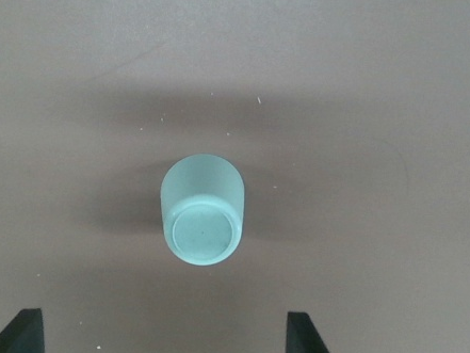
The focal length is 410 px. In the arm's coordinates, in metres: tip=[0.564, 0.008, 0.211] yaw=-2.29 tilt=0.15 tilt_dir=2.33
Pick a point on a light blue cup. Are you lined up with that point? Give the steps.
Light blue cup: at (201, 188)
Where the gripper would land: (181, 205)
Offset right in the picture ≈ 0.014 m
Offset up in the picture ≈ 0.008 m
Picture right, in the arm's axes = (cos(yaw), sin(yaw)) = (cos(-2.29), sin(-2.29)) = (-0.659, -0.752)
Picture up, in the arm's axes = (-sin(yaw), cos(yaw)) = (0.752, -0.659)
Move = offset right × picture right + offset up × picture up = 0.014 × (-0.659, -0.752) + 0.008 × (0.752, -0.659) = (-0.003, -0.016) m
Goal = tip + move = (0.564, 0.008) + (-0.003, -0.016) = (0.561, -0.008) m
Length of the move = √((-0.003)² + (-0.016)²) = 0.016 m
Lined up (within 0.02 m)? 0.016 < 0.02, so yes
